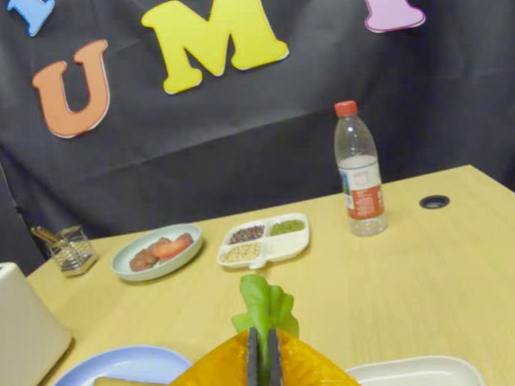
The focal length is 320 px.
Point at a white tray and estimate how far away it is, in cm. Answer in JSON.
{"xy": [279, 245], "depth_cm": 53.2}
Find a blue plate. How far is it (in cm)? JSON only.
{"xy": [142, 363], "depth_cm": 29.4}
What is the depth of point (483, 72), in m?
0.69
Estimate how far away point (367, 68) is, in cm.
74.4
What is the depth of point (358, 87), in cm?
76.3
